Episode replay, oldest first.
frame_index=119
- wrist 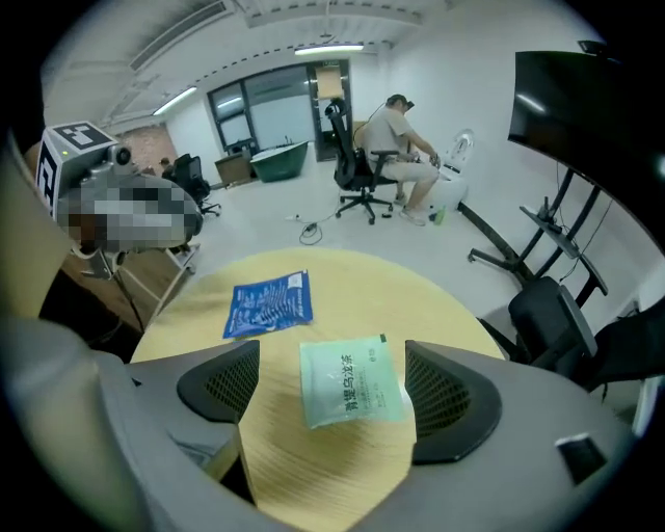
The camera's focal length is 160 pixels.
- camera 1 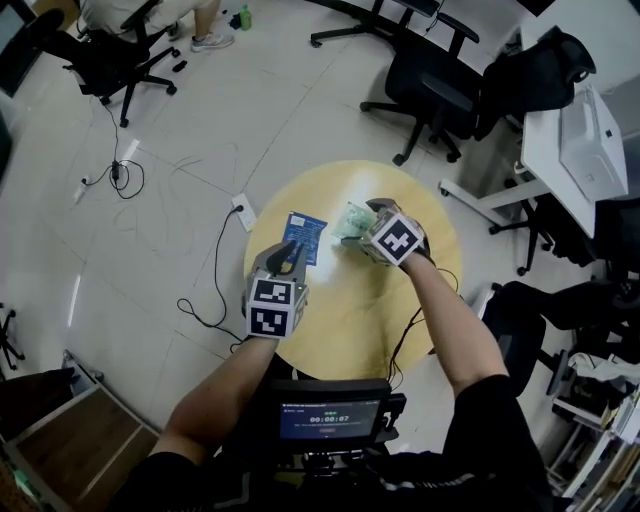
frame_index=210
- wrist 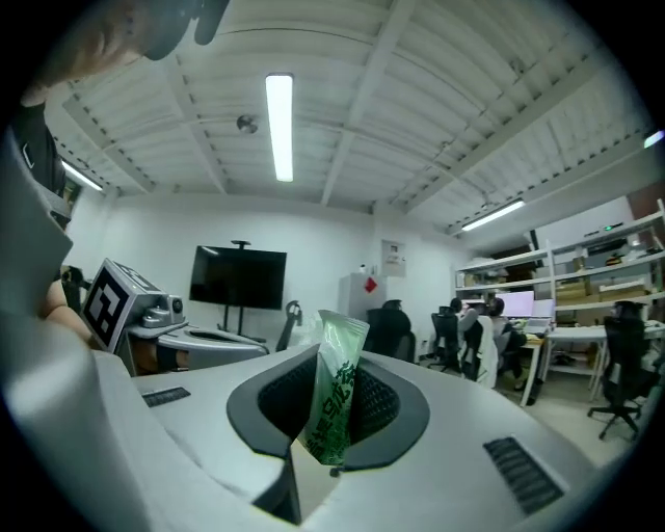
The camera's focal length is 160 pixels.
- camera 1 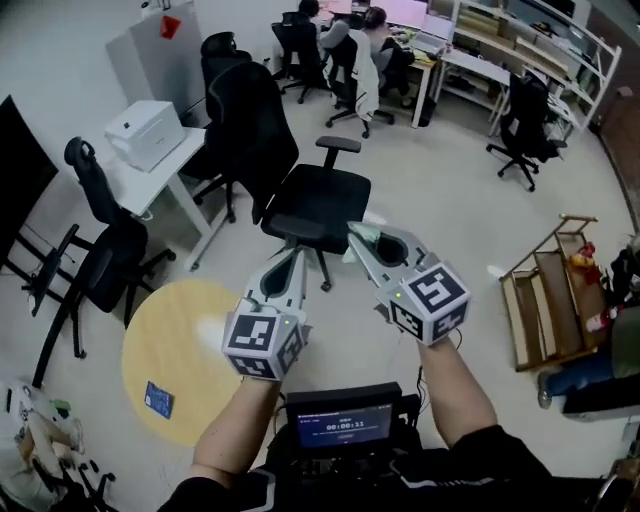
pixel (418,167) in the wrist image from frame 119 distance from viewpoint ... 140 cm
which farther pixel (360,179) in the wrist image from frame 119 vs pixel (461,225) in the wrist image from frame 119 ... pixel (461,225) in the wrist image from frame 119
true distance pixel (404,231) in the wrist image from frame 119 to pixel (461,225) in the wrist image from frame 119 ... 106 cm
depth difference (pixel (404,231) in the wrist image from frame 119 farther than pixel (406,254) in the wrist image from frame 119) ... 25 cm
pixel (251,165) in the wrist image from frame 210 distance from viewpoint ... 268 cm
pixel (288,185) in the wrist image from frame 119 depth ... 351 cm
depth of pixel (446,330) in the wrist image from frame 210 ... 299 cm
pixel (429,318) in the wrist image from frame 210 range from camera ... 369 cm
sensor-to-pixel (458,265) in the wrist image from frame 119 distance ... 146 cm
